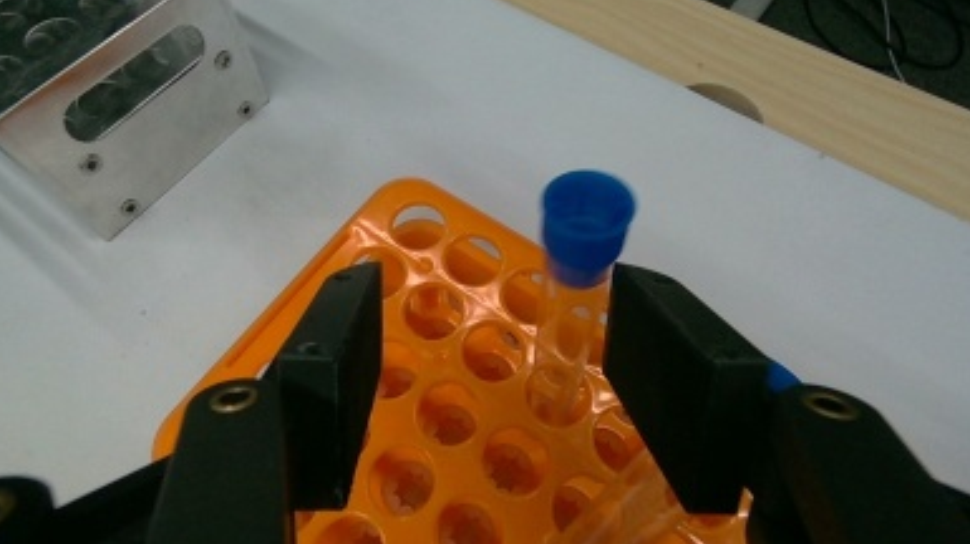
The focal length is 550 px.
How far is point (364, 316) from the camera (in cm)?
8.8
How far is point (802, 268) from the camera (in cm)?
22.7
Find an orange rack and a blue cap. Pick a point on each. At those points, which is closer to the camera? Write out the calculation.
Orange rack: at (449, 462), depth ≈ 15.0 cm
Blue cap: at (588, 230), depth ≈ 9.4 cm
Compare the depths: 9.4 < 15.0
Answer: blue cap
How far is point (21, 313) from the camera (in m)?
0.226
